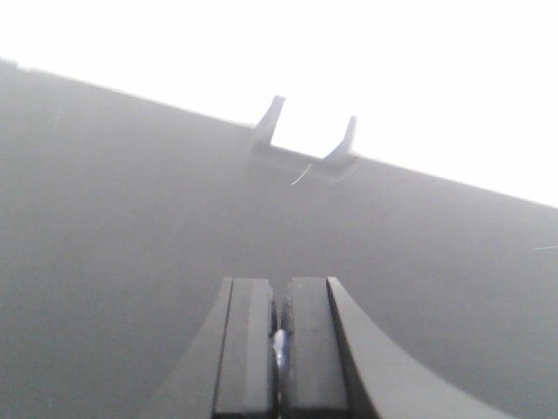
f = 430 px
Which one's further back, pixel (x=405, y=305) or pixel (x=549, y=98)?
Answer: Pixel (x=549, y=98)
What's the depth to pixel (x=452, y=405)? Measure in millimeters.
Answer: 67mm
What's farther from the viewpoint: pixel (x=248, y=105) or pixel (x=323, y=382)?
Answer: Pixel (x=248, y=105)
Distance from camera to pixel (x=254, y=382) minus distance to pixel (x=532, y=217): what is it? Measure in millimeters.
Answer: -593mm
